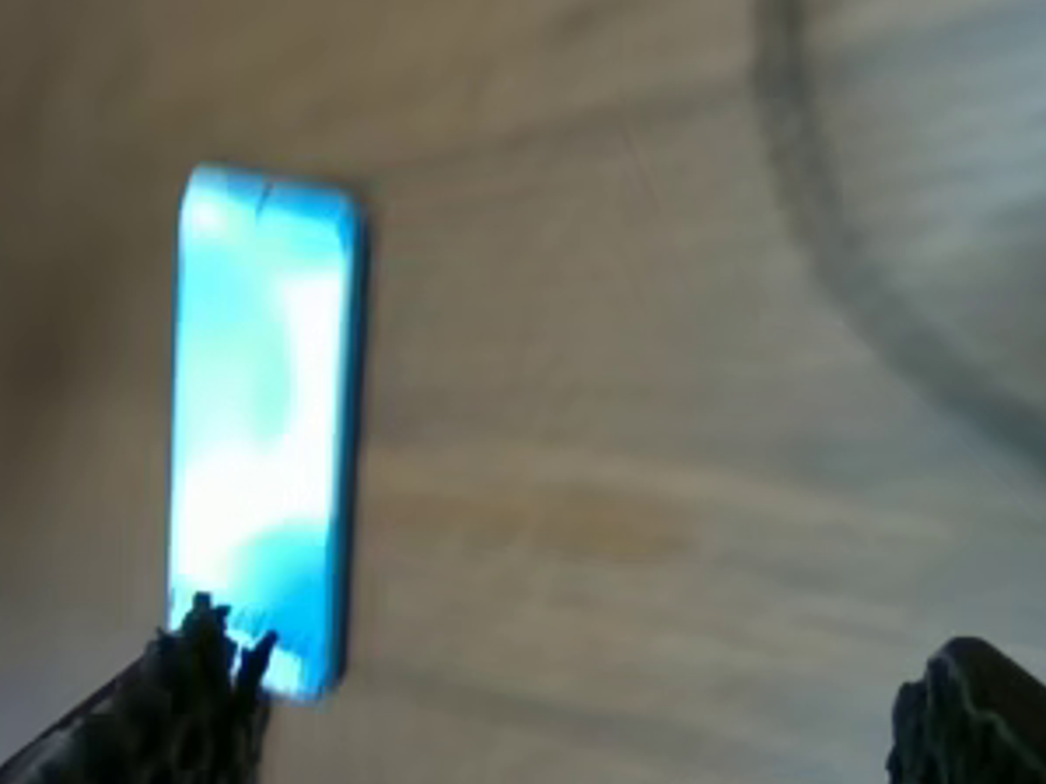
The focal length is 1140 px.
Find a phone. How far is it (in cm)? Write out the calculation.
Position in the image: (274, 250)
Opposite edges: (255, 637), (276, 179)
Span in the image = √((276 - 255)² + (637 - 179)²) = 458 px
Physical span ≈ 14.9 cm
Depth = focal length · physical span / span in the image = 1140 · 14.9 / 458 = 37.1 cm
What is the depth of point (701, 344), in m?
0.295
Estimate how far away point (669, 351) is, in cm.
29.9
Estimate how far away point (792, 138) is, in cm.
27.8
